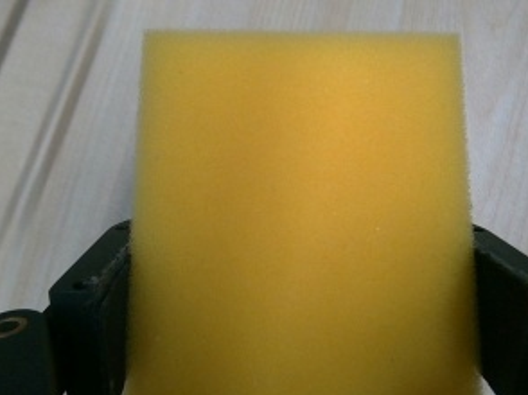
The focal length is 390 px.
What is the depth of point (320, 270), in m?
0.07
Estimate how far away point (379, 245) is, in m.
0.07
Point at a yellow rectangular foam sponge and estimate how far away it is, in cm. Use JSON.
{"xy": [302, 322], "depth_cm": 7.3}
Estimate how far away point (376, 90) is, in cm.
7.6
